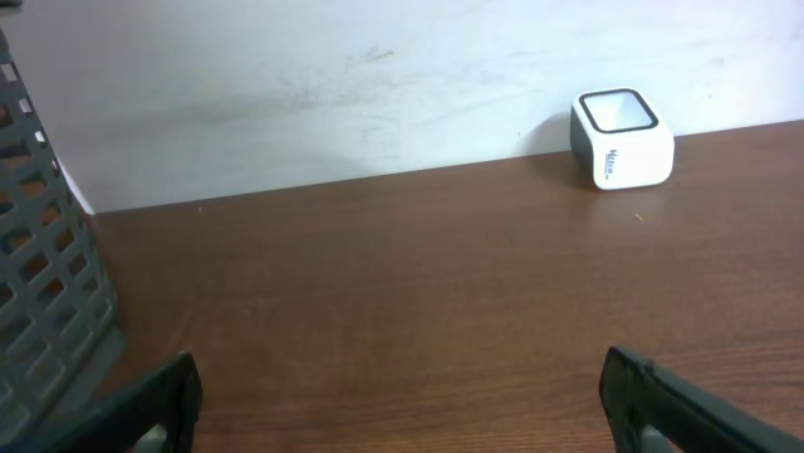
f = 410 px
[request] I want to know the distance between the gripper fingertips and the grey basket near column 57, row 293.
[reply] Approximately 0.324 metres.
